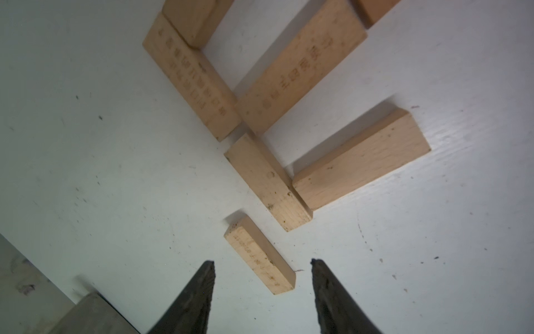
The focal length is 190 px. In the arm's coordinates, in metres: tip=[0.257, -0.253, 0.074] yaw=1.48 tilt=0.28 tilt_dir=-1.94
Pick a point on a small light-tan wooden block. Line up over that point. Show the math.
Small light-tan wooden block: at (392, 143)
Spot straight below the gripper: (282, 211)
Error right in the picture ≈ 0.059 m
Error up in the picture ≈ 0.054 m
Picture right, in the arm's axes = (cos(yaw), sin(yaw)) = (cos(1.48), sin(1.48)) = (0.091, 0.996)
Picture up, in the arm's axes = (-sin(yaw), cos(yaw)) = (-0.996, 0.091)
Move = error right * picture right + error up * picture up = 0.059 * (0.091, 0.996) + 0.054 * (-0.996, 0.091) = (-0.048, 0.064) m
Target = tip + move = (0.257, -0.253) + (-0.048, 0.064) = (0.209, -0.189) m
Length of the move = sqrt((-0.048)^2 + 0.064^2) = 0.080 m
Lined up before the move (within 0.02 m)? 0.080 >= 0.02, so no
